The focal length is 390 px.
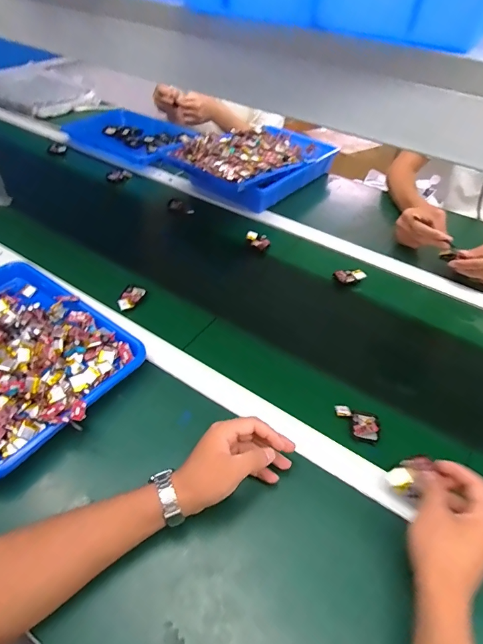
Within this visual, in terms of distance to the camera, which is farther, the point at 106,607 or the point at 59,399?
the point at 59,399

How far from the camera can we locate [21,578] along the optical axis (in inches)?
13.42

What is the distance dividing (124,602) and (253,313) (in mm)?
564

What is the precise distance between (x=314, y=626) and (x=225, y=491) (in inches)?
5.85

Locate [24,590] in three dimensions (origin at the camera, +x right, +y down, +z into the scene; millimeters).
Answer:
(-188, 233, 341)

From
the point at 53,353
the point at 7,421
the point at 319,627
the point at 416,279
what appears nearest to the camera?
the point at 319,627

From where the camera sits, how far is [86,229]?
955 mm

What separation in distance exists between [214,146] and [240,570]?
2.642 ft

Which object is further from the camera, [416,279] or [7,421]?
[416,279]

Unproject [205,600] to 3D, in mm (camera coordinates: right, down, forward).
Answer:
(-35, 270, 382)

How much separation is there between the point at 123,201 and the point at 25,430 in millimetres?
637

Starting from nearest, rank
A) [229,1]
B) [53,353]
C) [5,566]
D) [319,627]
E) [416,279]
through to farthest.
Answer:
[229,1] < [5,566] < [319,627] < [53,353] < [416,279]

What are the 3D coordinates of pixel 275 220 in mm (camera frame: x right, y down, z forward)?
(72, -216, 837)

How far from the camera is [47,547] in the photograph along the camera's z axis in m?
0.355

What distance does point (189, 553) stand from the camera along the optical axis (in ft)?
1.334

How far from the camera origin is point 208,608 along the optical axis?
14.87 inches

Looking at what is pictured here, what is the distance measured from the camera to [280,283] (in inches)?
32.06

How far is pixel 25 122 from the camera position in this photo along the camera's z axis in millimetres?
1140

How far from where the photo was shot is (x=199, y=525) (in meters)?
0.427

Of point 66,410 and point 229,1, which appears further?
point 66,410

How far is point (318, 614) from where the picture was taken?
384 millimetres

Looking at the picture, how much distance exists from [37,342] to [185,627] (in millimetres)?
385

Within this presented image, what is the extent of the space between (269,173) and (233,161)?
77 mm
